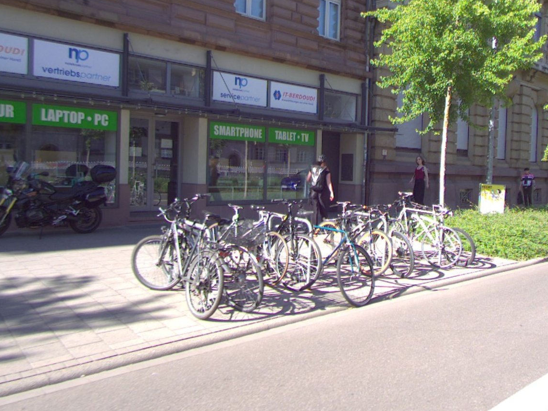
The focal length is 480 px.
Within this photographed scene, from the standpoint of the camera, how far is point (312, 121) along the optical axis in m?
13.8

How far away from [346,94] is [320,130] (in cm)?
218

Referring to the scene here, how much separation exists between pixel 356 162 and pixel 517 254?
6956 mm

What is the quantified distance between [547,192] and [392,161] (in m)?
12.5

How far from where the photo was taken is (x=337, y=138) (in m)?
15.5

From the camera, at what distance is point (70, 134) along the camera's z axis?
1674 centimetres

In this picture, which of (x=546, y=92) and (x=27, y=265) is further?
(x=546, y=92)

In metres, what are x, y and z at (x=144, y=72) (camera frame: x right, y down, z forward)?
(-2.88, -2.88, 10.65)

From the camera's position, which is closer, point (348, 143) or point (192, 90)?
point (192, 90)

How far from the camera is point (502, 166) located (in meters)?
20.9

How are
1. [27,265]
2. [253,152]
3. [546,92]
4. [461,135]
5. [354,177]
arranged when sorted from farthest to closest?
[546,92] → [461,135] → [253,152] → [354,177] → [27,265]

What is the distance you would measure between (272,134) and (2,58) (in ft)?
21.3

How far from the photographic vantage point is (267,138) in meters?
12.8

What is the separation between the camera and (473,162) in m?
19.6

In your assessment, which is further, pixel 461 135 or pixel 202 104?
pixel 461 135

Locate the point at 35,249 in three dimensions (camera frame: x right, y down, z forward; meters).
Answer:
(-3.70, 0.65, 7.63)

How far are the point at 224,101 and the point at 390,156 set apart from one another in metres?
6.59

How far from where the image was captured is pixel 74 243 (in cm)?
829

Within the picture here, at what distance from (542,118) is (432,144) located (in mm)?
10114

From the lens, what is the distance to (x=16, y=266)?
6637mm

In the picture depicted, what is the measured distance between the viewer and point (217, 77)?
38.5 ft

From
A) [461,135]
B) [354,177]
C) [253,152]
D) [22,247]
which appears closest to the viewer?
[22,247]

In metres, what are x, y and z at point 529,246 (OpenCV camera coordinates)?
(4.96, 0.76, 9.11)
